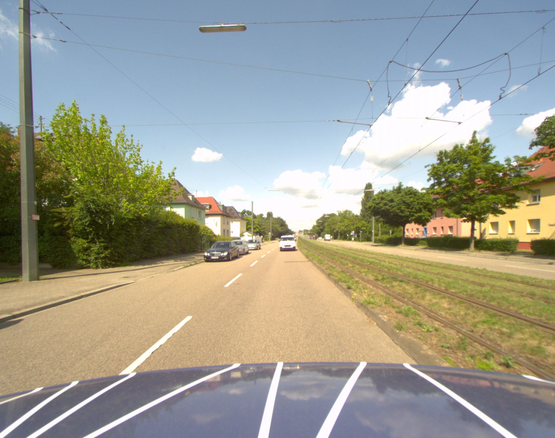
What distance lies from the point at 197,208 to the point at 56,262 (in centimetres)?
2950

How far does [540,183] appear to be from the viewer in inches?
811

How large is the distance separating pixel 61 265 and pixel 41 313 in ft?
29.8

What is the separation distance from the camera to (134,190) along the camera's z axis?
15911 millimetres

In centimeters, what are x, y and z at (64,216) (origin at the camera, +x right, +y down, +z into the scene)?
(-1061, -9, 1244)

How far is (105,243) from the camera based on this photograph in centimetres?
1308

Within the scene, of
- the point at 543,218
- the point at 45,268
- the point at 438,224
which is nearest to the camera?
the point at 45,268

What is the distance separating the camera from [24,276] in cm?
1098

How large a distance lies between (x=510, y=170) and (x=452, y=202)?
4.92 meters

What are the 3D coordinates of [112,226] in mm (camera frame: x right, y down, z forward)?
(-9197, 481, 13803)

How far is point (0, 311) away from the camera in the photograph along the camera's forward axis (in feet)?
19.2

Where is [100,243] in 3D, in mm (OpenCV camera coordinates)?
(-9413, 1367, 13132)

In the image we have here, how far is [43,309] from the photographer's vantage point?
6017 mm

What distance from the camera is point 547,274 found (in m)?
11.2

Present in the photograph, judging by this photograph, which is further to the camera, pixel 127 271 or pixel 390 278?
pixel 127 271

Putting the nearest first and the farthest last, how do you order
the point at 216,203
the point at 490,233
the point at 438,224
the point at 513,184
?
the point at 513,184 < the point at 490,233 < the point at 438,224 < the point at 216,203

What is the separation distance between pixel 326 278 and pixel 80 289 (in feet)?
28.3

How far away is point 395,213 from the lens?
122ft

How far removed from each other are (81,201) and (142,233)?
4.34m

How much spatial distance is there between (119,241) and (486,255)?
2936 cm

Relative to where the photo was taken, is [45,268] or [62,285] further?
[45,268]

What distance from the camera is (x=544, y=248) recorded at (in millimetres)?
18643
